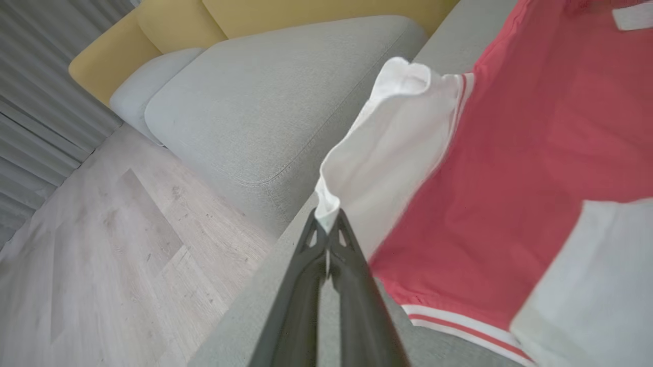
- depth reading for pixel (48, 178): 236.6 centimetres.
- viewer distance to pixel (509, 132): 21.5 centimetres.
- pixel (290, 87) depth estimate: 52.0 centimetres.
